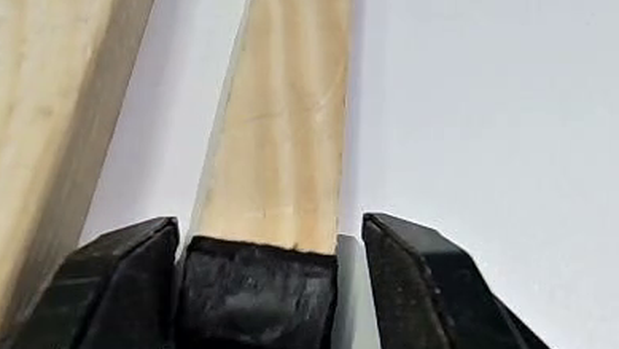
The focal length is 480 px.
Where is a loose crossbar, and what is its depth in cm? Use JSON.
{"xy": [279, 99], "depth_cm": 10.6}
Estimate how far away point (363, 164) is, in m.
0.112
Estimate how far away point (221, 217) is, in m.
0.093
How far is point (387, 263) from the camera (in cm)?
8.6
